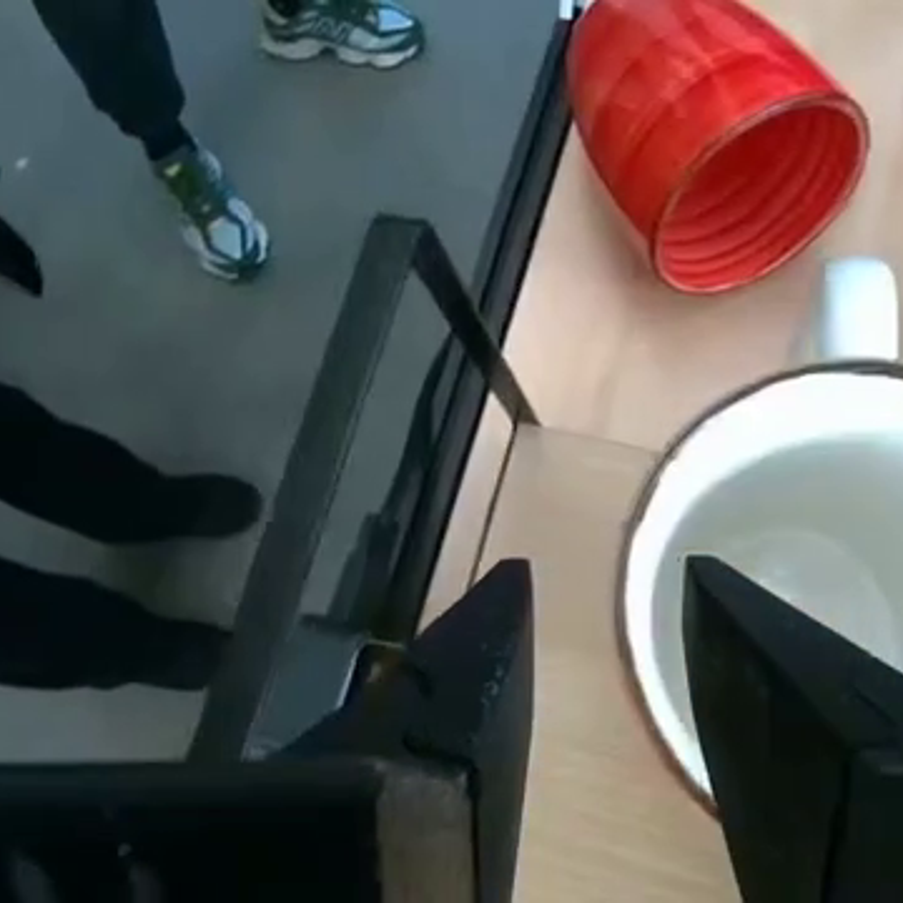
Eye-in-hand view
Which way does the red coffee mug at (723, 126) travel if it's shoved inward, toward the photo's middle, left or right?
left
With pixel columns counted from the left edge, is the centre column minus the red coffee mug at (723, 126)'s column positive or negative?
negative
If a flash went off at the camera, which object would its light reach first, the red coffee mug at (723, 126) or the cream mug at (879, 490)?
the cream mug
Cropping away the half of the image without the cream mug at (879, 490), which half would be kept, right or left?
right
